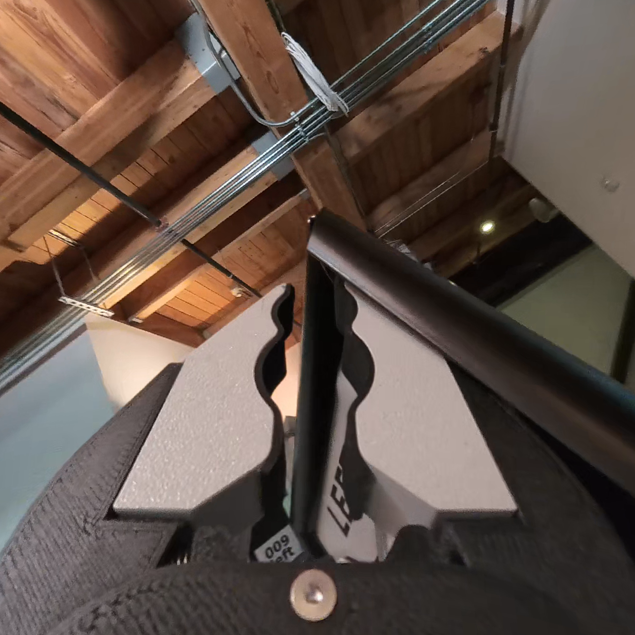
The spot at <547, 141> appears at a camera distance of 343.2 cm.
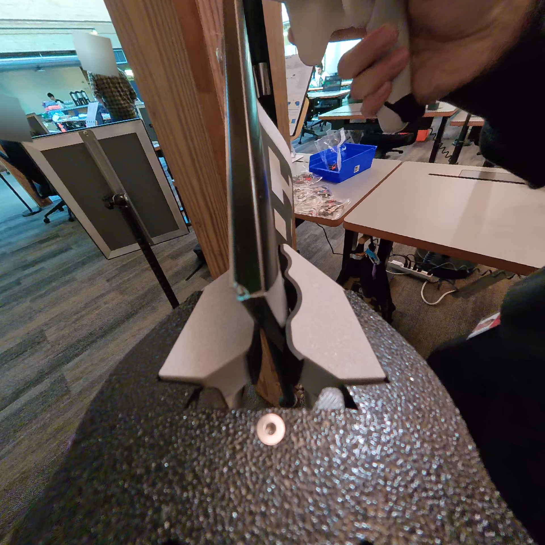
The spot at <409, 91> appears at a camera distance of 20.0 cm.
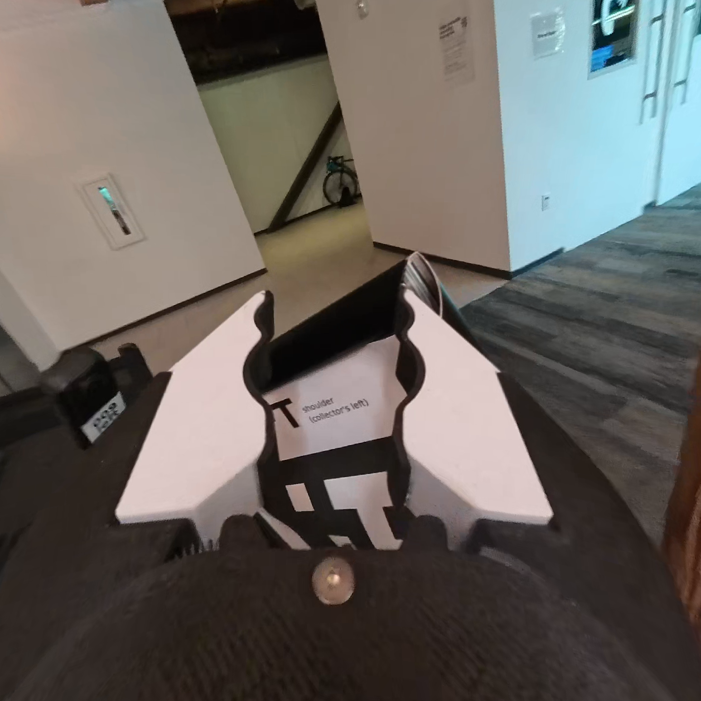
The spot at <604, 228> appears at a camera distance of 308.0 cm.
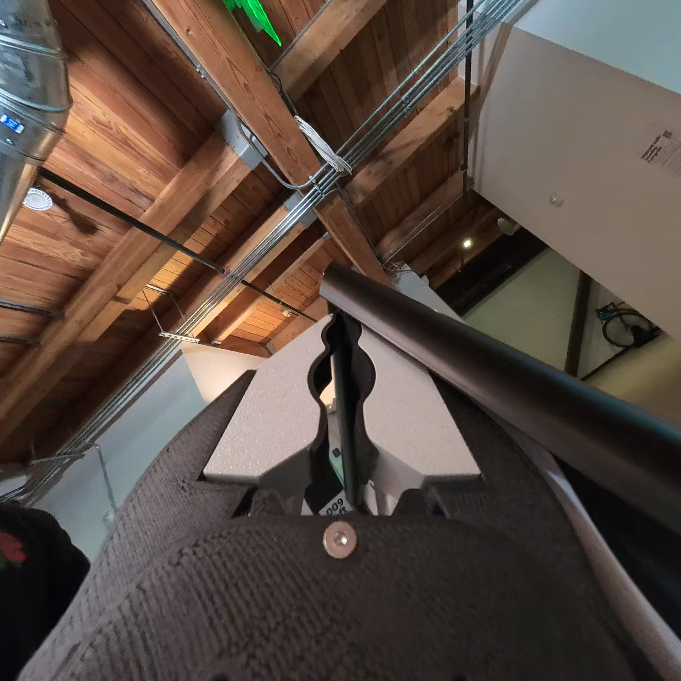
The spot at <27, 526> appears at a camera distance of 31.4 cm.
